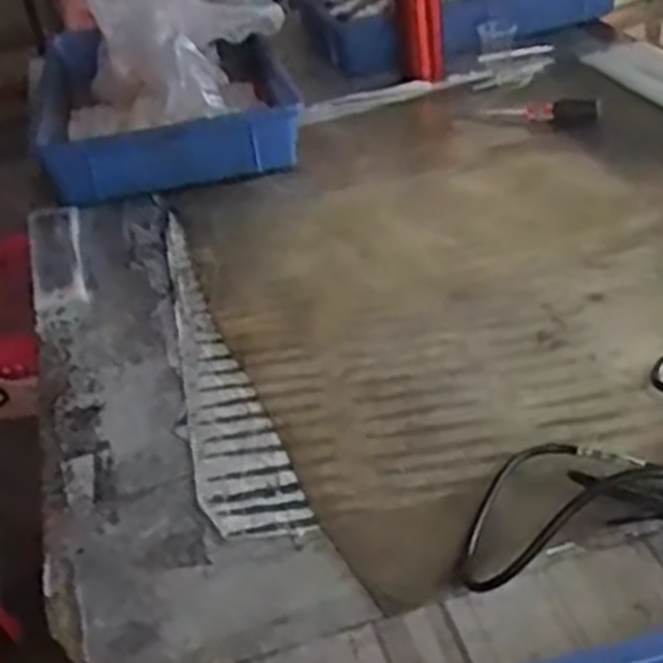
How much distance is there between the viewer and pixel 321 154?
1069 mm

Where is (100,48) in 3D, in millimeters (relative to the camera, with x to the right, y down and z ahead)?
(-298, -365, 1188)

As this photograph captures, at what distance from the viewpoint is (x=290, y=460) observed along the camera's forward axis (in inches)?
24.83

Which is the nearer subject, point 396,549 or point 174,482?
point 396,549

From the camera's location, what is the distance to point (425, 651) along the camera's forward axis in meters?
0.493

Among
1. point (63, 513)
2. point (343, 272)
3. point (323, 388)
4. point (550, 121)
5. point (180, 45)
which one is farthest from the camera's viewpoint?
point (550, 121)

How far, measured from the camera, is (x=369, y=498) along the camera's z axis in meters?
0.589

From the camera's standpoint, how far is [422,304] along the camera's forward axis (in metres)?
0.766

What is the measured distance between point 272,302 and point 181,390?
0.153 m

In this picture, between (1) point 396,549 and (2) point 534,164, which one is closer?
(1) point 396,549

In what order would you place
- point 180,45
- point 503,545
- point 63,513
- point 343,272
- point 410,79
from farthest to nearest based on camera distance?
point 410,79 → point 180,45 → point 343,272 → point 63,513 → point 503,545

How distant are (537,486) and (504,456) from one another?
0.145ft

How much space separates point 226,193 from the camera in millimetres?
982

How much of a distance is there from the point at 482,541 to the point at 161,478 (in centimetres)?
23.0

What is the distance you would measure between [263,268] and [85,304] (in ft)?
0.542

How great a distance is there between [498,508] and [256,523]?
0.155 metres

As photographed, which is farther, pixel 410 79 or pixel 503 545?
pixel 410 79

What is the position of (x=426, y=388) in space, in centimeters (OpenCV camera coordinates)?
(7.2, 4.3, 68.8)

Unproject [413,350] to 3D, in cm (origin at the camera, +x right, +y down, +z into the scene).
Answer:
(6.5, 1.5, 72.3)

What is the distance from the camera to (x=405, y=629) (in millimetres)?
507

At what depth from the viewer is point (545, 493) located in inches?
22.28

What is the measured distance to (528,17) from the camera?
4.012ft

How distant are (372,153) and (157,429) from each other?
0.553 meters
